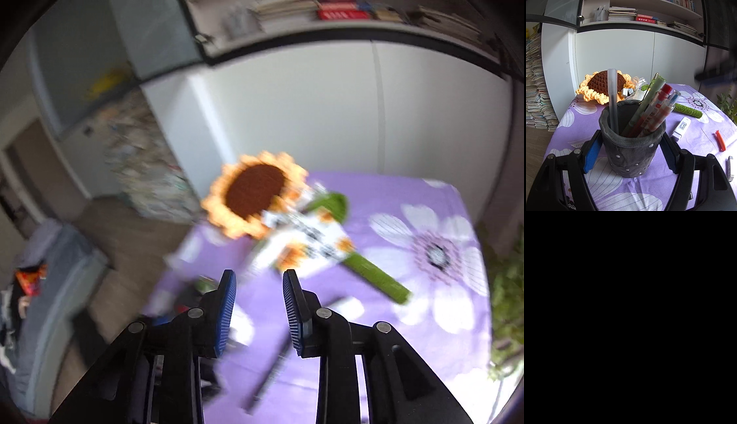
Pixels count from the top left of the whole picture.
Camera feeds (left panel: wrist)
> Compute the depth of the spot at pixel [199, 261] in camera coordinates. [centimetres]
approximately 36.5cm
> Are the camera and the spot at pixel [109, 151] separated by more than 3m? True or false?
false
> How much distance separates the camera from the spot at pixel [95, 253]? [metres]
approximately 1.026m
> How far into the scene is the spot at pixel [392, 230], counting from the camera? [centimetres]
approximately 29.1cm
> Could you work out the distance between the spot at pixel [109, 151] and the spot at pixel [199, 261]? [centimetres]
approximately 129.8cm
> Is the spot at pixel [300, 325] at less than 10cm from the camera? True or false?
true
